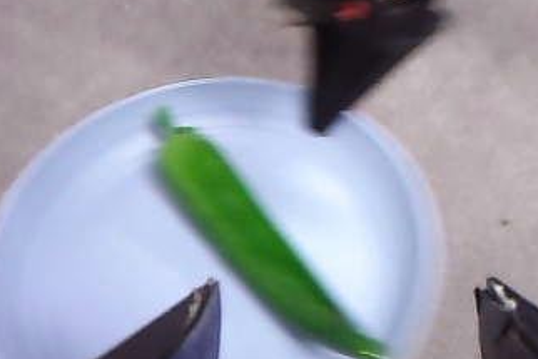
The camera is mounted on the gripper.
### Could you tell me how far to the left or right the plate at x=89, y=252 is from the fingers? Tell me briefly.
Maybe 12.5 cm left.

